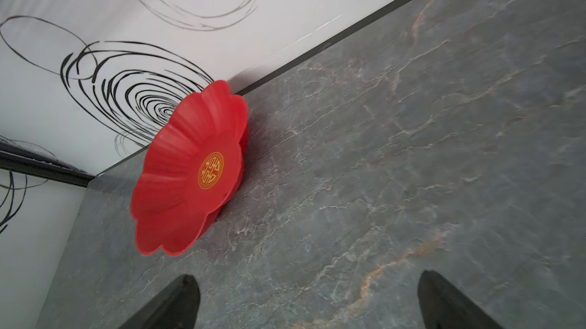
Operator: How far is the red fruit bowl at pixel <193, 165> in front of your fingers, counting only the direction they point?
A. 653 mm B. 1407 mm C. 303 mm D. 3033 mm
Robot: C. 303 mm
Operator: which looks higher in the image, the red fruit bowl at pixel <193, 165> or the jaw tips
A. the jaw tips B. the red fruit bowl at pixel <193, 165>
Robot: B. the red fruit bowl at pixel <193, 165>
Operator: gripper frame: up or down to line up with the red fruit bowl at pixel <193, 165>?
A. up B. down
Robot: B. down
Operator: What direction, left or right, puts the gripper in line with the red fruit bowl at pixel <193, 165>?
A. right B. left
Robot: B. left
